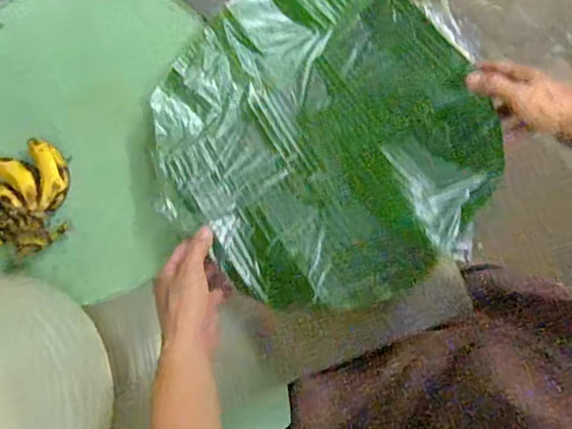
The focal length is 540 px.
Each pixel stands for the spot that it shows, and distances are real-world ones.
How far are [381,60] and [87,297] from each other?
18.22 inches

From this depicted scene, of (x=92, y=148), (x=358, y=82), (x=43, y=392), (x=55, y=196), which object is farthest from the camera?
(x=92, y=148)

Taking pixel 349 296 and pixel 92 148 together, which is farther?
pixel 92 148

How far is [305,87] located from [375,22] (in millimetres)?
115

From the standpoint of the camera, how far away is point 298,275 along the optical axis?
61.9cm

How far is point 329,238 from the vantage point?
24.44 inches

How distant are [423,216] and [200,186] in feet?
0.848

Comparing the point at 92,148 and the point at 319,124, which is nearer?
the point at 319,124

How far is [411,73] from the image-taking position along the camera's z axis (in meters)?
0.594

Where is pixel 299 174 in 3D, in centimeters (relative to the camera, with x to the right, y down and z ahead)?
(1.8, -5.1, 64.0)

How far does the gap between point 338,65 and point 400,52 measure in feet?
0.253

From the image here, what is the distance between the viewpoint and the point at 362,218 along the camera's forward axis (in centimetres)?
61.4

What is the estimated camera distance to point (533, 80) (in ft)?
1.660

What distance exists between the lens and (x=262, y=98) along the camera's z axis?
0.647 metres

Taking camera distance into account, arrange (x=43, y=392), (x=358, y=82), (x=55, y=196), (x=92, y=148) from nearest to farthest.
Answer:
(x=43, y=392) < (x=358, y=82) < (x=55, y=196) < (x=92, y=148)

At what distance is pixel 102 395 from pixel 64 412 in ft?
0.242

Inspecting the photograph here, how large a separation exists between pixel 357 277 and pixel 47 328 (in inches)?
12.93

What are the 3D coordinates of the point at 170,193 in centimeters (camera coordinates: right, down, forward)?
(-13.1, -2.8, 64.0)

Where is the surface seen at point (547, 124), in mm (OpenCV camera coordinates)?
(256, -88, 494)

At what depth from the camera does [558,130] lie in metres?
0.485

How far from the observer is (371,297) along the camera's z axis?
0.596 m

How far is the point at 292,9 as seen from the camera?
623 mm
